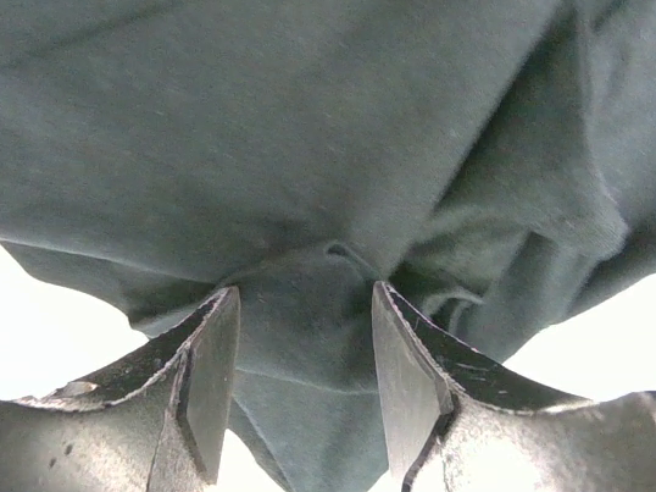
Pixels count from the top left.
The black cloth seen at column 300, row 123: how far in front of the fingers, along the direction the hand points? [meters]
0.024 m.

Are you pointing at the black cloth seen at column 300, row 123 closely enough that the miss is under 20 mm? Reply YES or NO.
NO.

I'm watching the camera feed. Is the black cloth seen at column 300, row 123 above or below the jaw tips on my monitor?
Above.

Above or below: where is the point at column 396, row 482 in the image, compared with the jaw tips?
Below.

